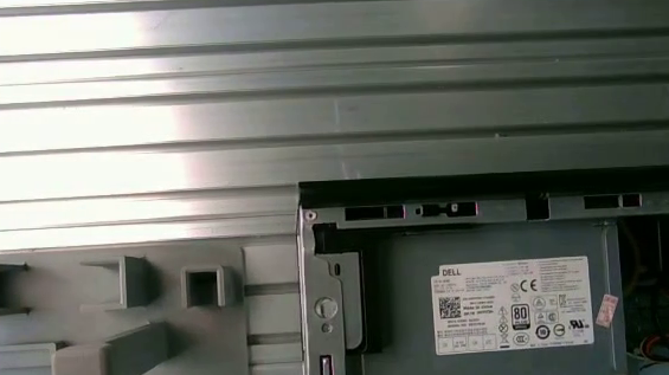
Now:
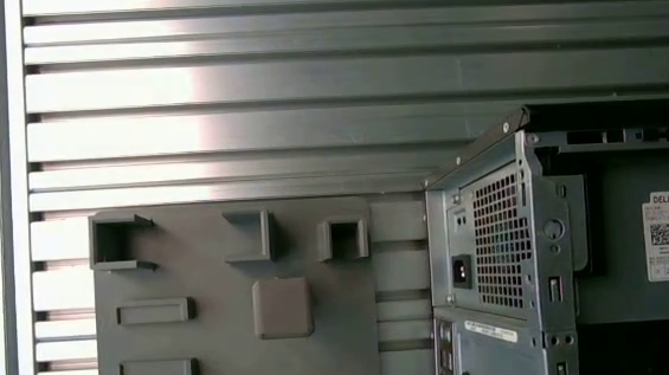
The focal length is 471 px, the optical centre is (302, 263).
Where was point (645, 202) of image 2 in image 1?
[434, 275]
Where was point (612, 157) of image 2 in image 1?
[396, 232]
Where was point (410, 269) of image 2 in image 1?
[284, 312]
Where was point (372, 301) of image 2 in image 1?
[243, 344]
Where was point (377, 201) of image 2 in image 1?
[252, 244]
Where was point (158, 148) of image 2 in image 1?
[35, 192]
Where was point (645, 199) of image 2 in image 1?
[435, 272]
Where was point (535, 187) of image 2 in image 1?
[307, 265]
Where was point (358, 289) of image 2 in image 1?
[230, 333]
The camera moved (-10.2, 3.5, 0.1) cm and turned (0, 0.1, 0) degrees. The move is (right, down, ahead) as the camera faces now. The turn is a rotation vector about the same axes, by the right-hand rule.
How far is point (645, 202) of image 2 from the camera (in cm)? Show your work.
In image 1: (434, 275)
Lens distortion: small
With the camera's turn undone = (434, 275) rotated by (0, -0.1, 0) degrees = (433, 275)
Disparity in x = 433 − 645 = -212 px
Pixels from centre = 433 − 302 = 131 px
Depth = (focal length × move right − pixels from centre × move ahead) ÷ disparity = (471 × (-10.2) − 131 × 0.1) ÷ (-212) = (-4804.2 − 13.1) ÷ (-212) = -4817.3 ÷ (-212) = 22.7 cm
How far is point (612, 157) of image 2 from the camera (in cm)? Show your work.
In image 1: (396, 232)
Lens distortion: small
With the camera's turn undone = (396, 232) rotated by (0, -0.1, 0) degrees = (395, 232)
Disparity in x = 395 − 612 = -217 px
Pixels from centre = 395 − 302 = 93 px
Depth = (focal length × move right − pixels from centre × move ahead) ÷ disparity = (471 × (-10.2) − 93 × 0.1) ÷ (-217) = (-4804.2 − 9.3) ÷ (-217) = -4813.5 ÷ (-217) = 22.2 cm
